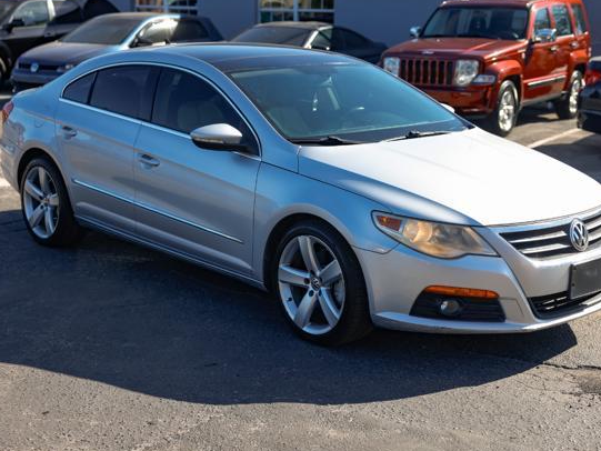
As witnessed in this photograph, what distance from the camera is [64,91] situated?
7547mm

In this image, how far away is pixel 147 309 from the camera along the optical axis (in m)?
6.29

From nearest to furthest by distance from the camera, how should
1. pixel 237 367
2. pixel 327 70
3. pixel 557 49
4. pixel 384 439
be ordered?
pixel 384 439, pixel 237 367, pixel 327 70, pixel 557 49

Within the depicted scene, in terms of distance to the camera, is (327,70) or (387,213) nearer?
(387,213)

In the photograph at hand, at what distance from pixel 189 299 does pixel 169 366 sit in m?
1.17

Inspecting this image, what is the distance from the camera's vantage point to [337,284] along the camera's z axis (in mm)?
5526

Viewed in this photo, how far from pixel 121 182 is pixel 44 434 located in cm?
258

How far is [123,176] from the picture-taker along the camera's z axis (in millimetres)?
6777

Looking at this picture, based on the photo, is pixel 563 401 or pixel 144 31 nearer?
pixel 563 401

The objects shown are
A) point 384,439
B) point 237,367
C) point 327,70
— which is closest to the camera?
point 384,439

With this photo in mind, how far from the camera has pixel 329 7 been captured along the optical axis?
69.0 ft

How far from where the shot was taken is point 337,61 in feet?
22.7

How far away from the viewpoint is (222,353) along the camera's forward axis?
218 inches

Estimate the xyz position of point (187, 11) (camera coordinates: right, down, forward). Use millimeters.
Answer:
(-2602, -4911, 23687)

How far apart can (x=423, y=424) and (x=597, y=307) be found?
4.69 feet

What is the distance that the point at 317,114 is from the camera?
621 centimetres

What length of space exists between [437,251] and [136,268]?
2755 millimetres

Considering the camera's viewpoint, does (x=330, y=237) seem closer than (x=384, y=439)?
No

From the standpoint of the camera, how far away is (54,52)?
51.8ft

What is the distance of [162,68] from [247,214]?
1.44 m

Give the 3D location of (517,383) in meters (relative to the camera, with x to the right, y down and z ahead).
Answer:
(1.08, 0.79, 5.13)

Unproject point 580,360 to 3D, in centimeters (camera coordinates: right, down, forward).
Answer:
(148, 72, 545)

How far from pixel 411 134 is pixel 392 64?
747 centimetres
